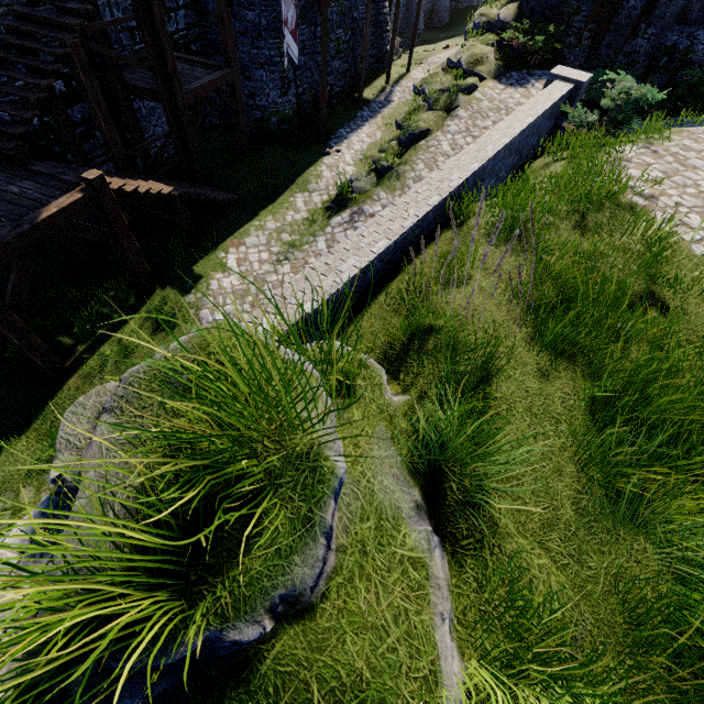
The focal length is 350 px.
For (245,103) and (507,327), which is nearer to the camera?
(507,327)

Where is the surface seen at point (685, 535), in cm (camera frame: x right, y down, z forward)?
(231, 127, 243)

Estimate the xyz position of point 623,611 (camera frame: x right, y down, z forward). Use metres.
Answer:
(1.74, 1.66, 2.26)

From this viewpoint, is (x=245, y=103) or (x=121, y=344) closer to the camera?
(x=121, y=344)

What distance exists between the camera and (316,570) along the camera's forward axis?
171cm

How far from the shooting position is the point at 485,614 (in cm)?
216

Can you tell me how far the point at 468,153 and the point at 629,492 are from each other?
604cm

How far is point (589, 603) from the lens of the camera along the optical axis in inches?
91.1

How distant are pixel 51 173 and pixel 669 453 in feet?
35.8

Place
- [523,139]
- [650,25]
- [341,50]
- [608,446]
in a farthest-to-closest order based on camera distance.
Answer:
[341,50]
[650,25]
[523,139]
[608,446]

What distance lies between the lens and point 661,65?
13.2 metres

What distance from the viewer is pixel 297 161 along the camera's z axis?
1470cm

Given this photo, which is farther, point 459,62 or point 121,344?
point 459,62

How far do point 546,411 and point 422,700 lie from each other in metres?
2.36

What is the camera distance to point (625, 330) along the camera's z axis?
155 inches

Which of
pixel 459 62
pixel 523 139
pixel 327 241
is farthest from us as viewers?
pixel 459 62

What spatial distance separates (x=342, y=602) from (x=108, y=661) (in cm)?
103

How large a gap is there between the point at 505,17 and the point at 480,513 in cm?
2363

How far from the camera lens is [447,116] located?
14.2 meters

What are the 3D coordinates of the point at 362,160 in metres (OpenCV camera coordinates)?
(0.45, -8.21, 15.05)

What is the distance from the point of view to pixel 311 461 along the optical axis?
71.6 inches

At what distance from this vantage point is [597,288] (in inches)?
165

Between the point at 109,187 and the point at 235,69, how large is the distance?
8.07 meters
